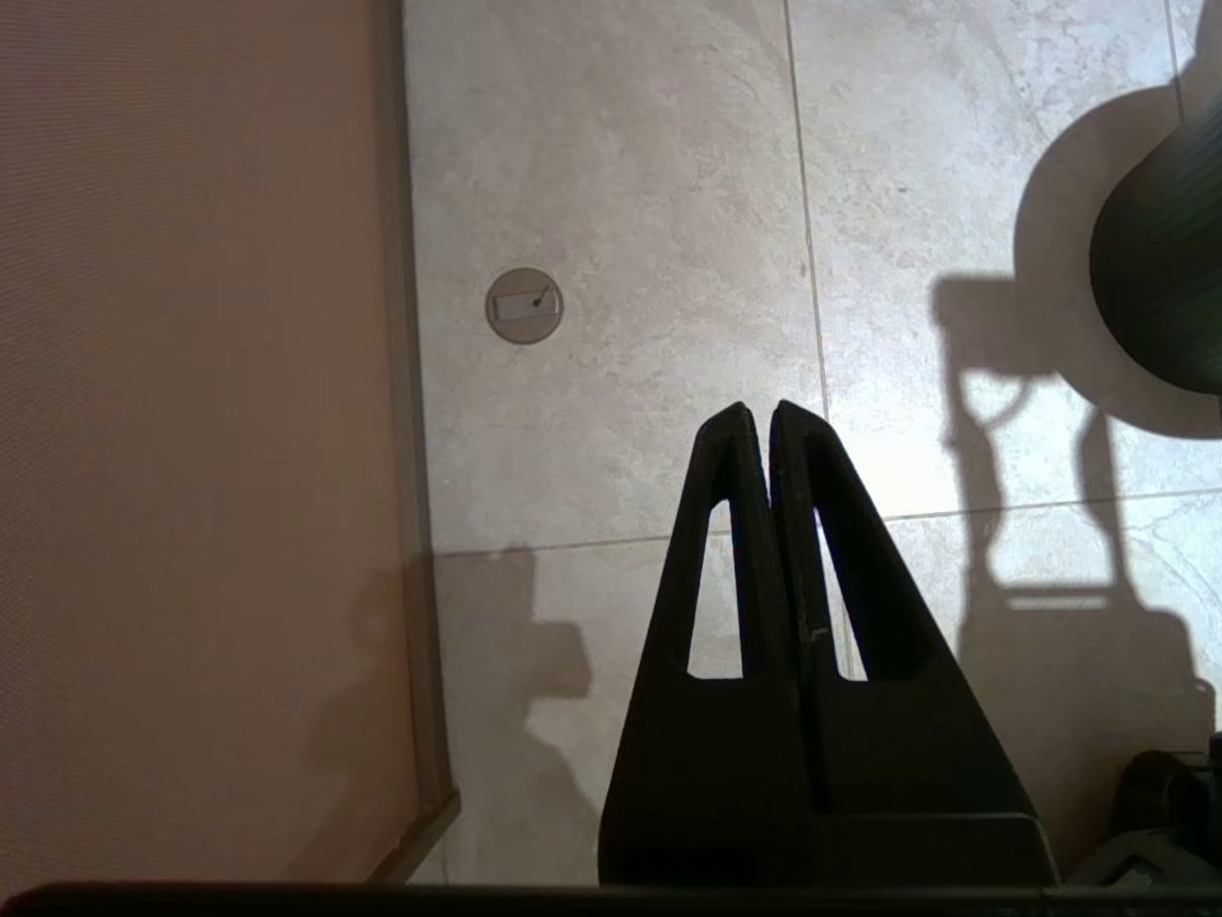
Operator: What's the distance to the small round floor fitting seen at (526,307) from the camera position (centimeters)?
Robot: 64.0 centimeters
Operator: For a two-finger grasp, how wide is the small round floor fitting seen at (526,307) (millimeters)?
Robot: 60 millimeters
